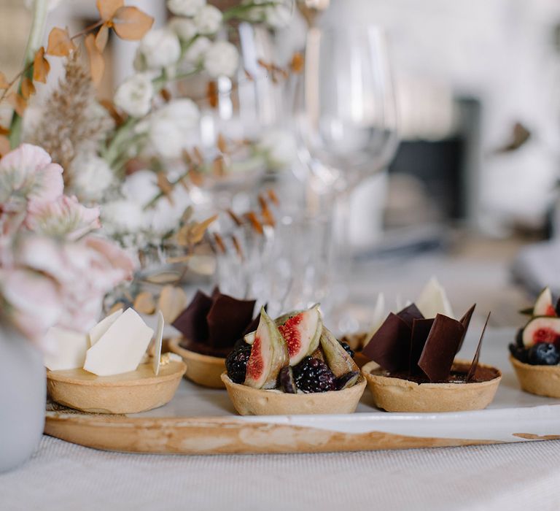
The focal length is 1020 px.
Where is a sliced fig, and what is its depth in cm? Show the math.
Location: (266, 355)
Edge pixels: (262, 387), (263, 308)
Apparent size = √((263 - 262)² + (387 - 308)²) = 79 px
Physical size ≈ 4.2 cm
Distance = focal length · physical size / apparent size = 1020 · 4.2 / 79 = 54.2 cm
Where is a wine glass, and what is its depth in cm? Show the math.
Location: (345, 128)
Edge pixels: (338, 327), (347, 27)
Apparent size = √((347 - 338)² + (327 - 27)²) = 300 px
Physical size ≈ 24.9 cm
Distance = focal length · physical size / apparent size = 1020 · 24.9 / 300 = 84.7 cm
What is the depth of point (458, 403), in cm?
55.7
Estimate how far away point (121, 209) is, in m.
0.666
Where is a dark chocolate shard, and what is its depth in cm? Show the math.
Location: (477, 354)
Edge pixels: (469, 381), (489, 312)
Apparent size = √((489 - 469)² + (381 - 312)²) = 72 px
Physical size ≈ 4.0 cm
Distance = focal length · physical size / apparent size = 1020 · 4.0 / 72 = 56.7 cm
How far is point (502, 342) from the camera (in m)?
0.758
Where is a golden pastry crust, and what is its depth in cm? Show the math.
Location: (292, 401)
Edge pixels: (230, 398), (359, 400)
Apparent size = √((359 - 230)² + (400 - 398)²) = 129 px
Physical size ≈ 6.8 cm
Distance = focal length · physical size / apparent size = 1020 · 6.8 / 129 = 53.8 cm
